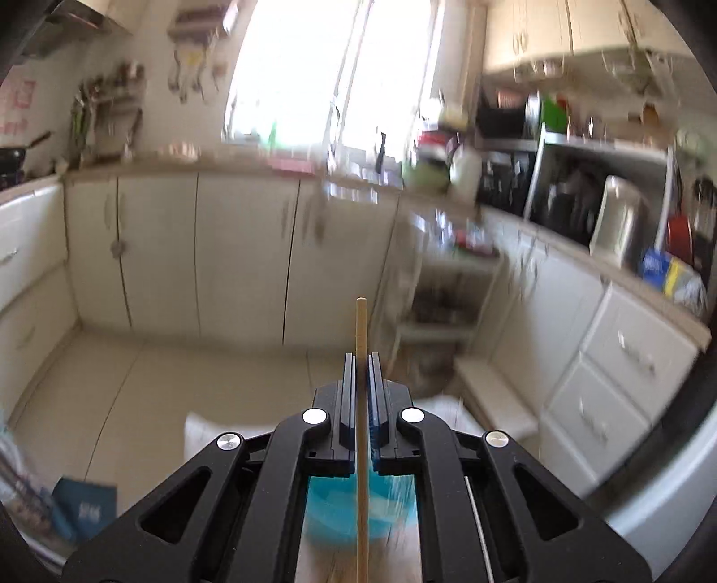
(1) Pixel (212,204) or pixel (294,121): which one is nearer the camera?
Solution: Pixel (212,204).
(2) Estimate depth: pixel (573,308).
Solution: 63.2 centimeters.
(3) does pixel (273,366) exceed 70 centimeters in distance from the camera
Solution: Yes.
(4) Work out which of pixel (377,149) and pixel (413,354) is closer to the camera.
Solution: Pixel (413,354).
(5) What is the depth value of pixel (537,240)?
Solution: 78.4 centimeters.
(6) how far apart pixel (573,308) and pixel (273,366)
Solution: 114.4 centimeters.
